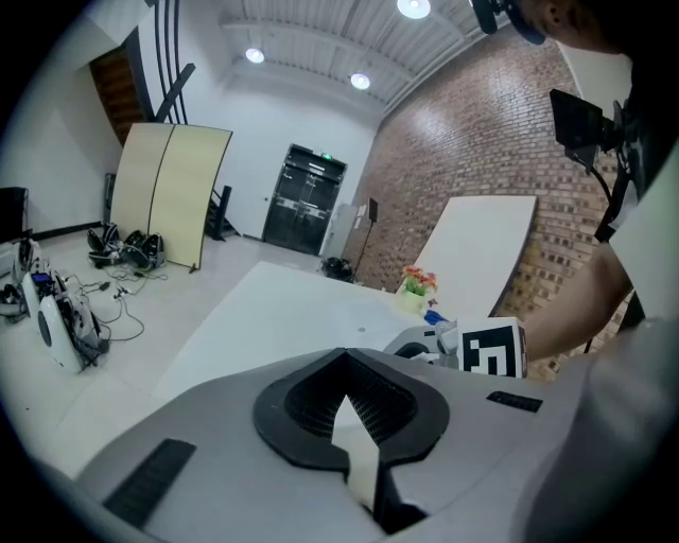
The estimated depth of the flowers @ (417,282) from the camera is 2.1 ft.
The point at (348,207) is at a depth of 14.3 ft.
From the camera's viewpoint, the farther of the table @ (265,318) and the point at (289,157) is the point at (289,157).
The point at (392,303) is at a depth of 2.2 ft.
